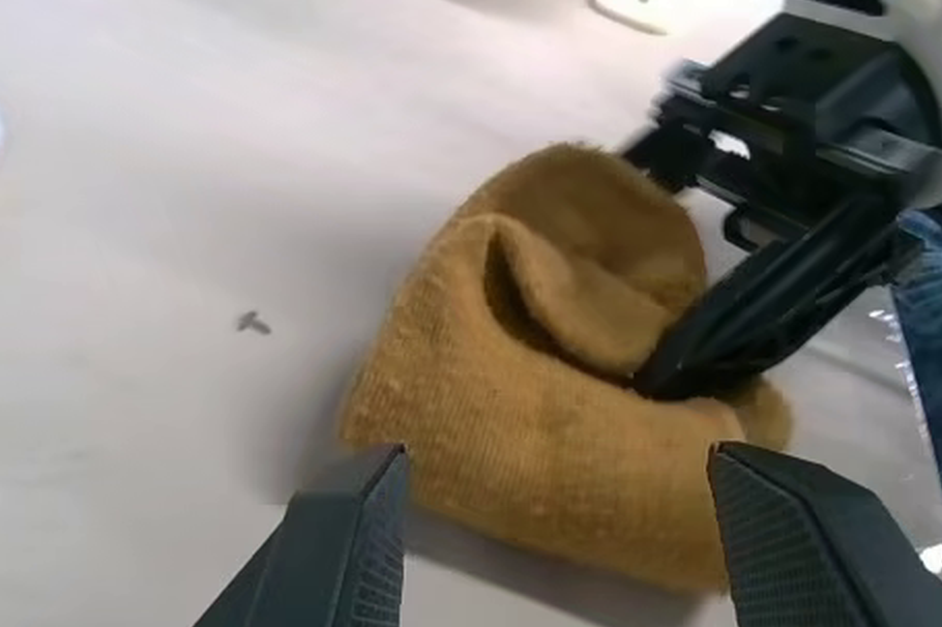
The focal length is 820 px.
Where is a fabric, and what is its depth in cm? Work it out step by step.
Location: (555, 280)
Opposite edges: (405, 284), (782, 444)
Span in pixels = sqrt((782 - 405)^2 + (444 - 284)^2) = 410 px
Actual span ≈ 8.7 cm
Depth = focal length * actual span / span in pixels = 820 * 8.7 / 410 = 17.4 cm
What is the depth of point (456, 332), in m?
0.15
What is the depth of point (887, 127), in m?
0.18
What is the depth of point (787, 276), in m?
0.17
